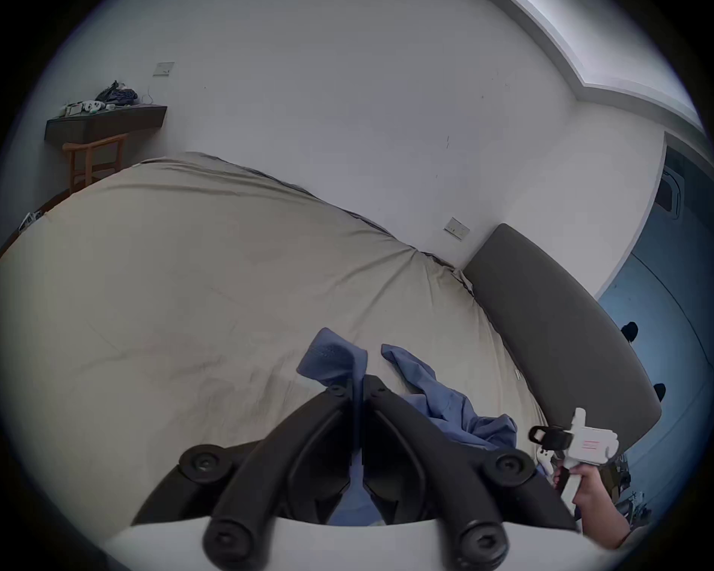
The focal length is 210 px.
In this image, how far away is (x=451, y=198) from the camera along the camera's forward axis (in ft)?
3.76

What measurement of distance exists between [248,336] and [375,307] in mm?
360

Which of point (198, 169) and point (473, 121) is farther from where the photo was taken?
point (473, 121)

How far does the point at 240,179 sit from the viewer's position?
810mm

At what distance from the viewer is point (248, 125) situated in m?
0.82

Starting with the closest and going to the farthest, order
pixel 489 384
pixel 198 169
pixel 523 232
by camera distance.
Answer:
1. pixel 489 384
2. pixel 198 169
3. pixel 523 232

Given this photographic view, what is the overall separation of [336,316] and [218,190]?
0.66 meters

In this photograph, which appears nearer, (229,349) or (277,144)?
(229,349)

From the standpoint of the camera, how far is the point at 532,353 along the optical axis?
2.485 ft

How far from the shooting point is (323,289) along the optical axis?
547mm

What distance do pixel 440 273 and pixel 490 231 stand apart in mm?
542

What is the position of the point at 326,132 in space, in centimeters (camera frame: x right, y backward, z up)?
(-15.6, -90.1, 77.6)

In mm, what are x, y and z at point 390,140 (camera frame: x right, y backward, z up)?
(175, -941, 756)

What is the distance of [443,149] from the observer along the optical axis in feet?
3.17

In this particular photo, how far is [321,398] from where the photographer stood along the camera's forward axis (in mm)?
88

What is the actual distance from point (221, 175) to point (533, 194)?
5.952 ft

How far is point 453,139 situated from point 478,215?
519mm

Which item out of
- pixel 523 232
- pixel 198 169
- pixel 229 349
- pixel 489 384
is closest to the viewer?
pixel 229 349

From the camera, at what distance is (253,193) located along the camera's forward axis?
30.25 inches

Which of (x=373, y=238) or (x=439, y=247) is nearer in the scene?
(x=373, y=238)

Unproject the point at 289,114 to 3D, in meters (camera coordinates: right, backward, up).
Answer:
(-0.342, -0.820, 0.864)

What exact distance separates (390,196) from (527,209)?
939mm

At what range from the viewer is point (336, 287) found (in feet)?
1.90
